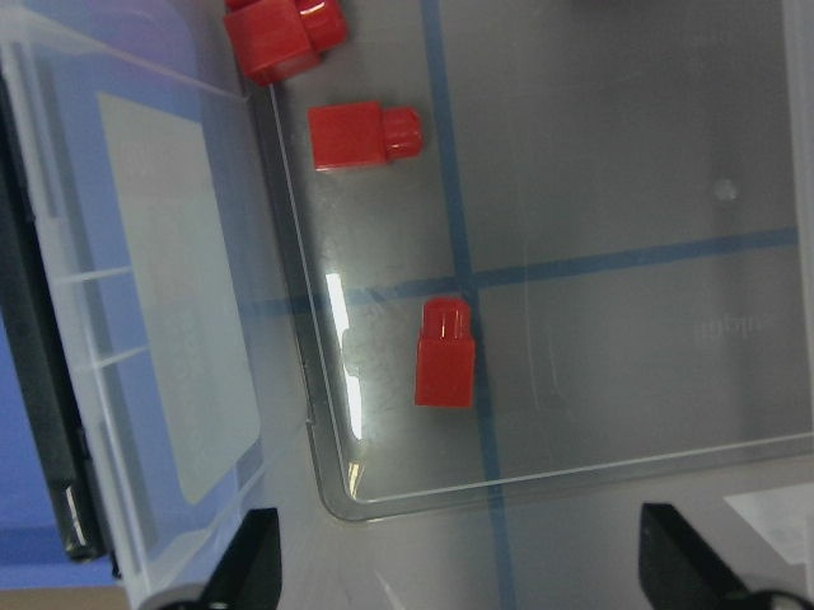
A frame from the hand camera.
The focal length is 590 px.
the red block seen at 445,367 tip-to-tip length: 6 centimeters
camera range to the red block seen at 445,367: 32 centimeters
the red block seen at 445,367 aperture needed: 3 centimeters
